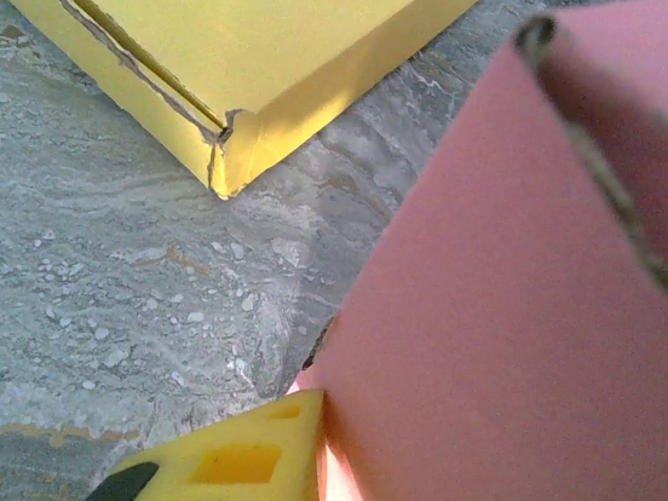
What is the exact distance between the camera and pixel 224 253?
14.9 cm

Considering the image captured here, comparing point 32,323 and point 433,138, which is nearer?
point 32,323

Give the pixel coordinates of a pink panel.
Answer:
[507,309]

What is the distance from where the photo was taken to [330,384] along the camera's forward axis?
8.5 centimetres

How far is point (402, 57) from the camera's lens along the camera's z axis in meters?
0.19

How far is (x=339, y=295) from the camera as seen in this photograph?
155 mm

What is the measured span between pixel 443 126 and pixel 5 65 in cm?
15.5

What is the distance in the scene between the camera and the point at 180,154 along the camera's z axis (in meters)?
0.14

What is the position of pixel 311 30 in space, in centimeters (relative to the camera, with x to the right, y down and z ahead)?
(-0.7, -6.8, 14.5)

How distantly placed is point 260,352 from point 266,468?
0.07 metres

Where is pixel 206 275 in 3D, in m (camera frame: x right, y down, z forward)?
(-0.038, 0.007, 0.145)

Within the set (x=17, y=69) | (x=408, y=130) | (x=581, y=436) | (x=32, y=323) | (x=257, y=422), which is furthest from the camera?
(x=408, y=130)

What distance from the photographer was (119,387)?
0.421 ft

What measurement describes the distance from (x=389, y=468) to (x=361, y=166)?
12.3 centimetres

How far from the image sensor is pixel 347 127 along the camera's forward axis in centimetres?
18.0

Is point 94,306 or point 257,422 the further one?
point 94,306

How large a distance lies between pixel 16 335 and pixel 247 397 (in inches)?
2.43

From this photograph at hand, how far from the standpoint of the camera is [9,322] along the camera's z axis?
12.6 cm
